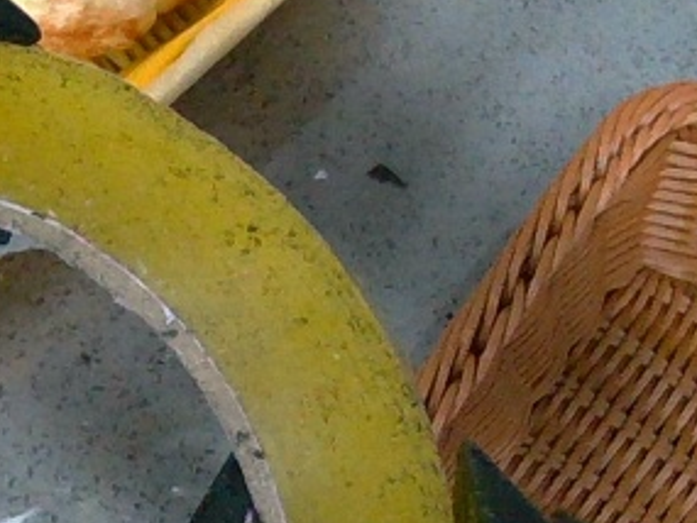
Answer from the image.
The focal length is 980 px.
what depth is the tape at (196, 267) at
Report lengths in metres. Roughly is fine.
0.09 m
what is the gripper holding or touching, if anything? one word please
tape
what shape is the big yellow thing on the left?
round, like a ring
distance pixel (236, 257) and pixel (575, 277)
Report lengths in metres. Roughly is fine.
0.20 m
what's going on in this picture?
a big roll of yellow tape is up close over a speckled grey surface, with a brown woven basket on the right and part of a yellow basket at the top left.
